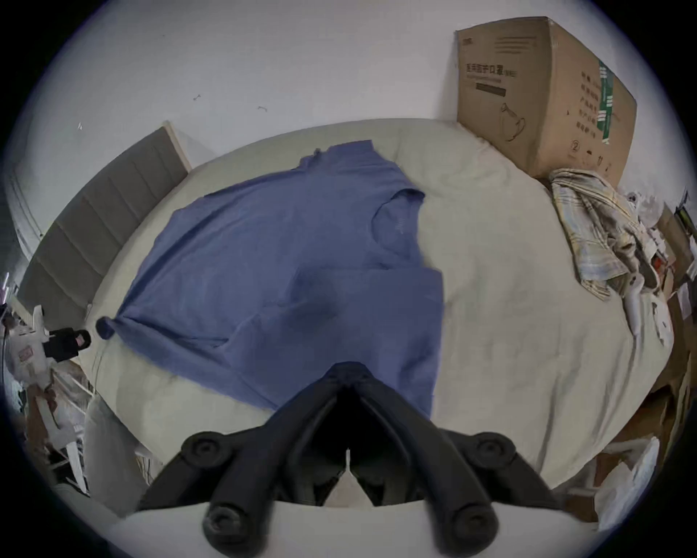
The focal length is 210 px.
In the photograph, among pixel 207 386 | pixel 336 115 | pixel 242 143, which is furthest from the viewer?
pixel 242 143

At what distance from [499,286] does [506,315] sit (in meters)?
0.039

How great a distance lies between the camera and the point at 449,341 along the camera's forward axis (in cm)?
18.2

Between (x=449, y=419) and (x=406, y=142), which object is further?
(x=406, y=142)

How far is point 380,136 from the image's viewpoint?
1.823ft

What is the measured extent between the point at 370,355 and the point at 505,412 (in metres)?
0.146

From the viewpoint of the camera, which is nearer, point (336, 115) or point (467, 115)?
point (467, 115)

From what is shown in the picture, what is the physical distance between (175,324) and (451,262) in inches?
15.27

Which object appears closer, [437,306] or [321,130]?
[437,306]

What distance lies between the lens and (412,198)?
319 millimetres

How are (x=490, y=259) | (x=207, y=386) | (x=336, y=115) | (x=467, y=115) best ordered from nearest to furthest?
(x=207, y=386), (x=490, y=259), (x=467, y=115), (x=336, y=115)

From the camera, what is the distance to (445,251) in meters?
0.247

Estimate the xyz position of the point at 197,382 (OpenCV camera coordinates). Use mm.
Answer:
(-182, 124, 184)

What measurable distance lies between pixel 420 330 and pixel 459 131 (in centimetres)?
82.4

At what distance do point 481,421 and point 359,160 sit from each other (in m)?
0.504

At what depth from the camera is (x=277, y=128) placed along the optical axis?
796 mm

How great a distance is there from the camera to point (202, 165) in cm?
87.2

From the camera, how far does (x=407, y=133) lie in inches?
22.21

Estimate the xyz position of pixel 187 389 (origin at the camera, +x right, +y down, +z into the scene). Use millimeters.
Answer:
(-205, 140, 185)

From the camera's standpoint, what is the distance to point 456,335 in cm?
18.5

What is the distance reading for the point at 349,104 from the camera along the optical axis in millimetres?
714

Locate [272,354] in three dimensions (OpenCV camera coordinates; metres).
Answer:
(-0.074, 0.074, 0.186)

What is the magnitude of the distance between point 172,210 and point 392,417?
837 millimetres
